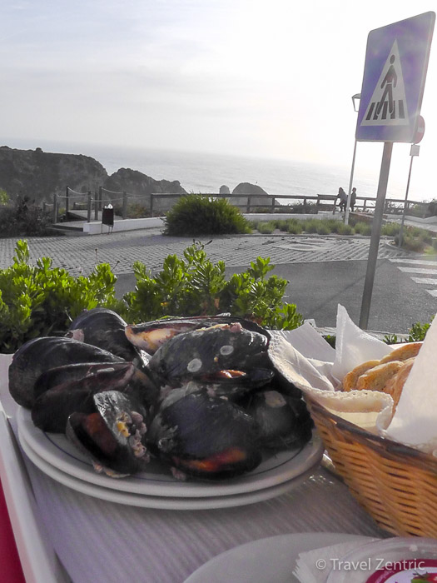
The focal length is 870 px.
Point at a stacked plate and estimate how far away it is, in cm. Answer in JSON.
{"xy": [161, 477], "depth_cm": 53.0}
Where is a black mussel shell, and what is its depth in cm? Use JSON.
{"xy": [180, 326], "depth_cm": 60.3}
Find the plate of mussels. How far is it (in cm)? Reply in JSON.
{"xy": [161, 411], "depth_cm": 53.4}
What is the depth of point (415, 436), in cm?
49.2
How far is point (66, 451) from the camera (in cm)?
55.2
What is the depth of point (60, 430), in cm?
56.8
